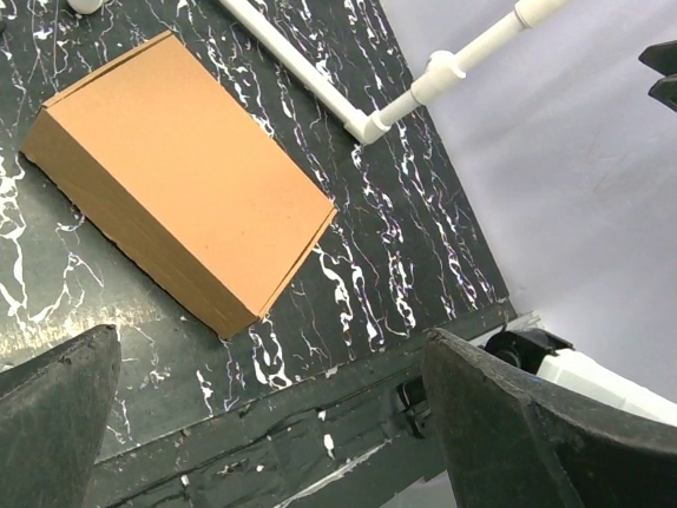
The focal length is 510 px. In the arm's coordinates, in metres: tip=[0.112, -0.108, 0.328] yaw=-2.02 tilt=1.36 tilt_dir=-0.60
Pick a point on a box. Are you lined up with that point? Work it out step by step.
Box: pixel (145, 142)
Spot straight below the gripper: (33, 443)
Error right in the picture ~ 0.035 m
Error up in the picture ~ 0.258 m
Picture right, in the arm's axes = (cos(yaw), sin(yaw)) = (cos(-2.02), sin(-2.02)) = (-0.434, -0.901)
Picture up, in the arm's axes = (-sin(yaw), cos(yaw)) = (0.901, -0.434)
Move = error right * picture right + error up * picture up = 0.035 * (-0.434, -0.901) + 0.258 * (0.901, -0.434) = (0.217, -0.144) m
Target = tip + move = (0.112, -0.108) + (0.217, -0.144) = (0.329, -0.252) m
Distance to move = sqrt(0.217**2 + (-0.144)**2) = 0.260 m
Lined up (within 0.02 m)? 0.260 >= 0.02, so no
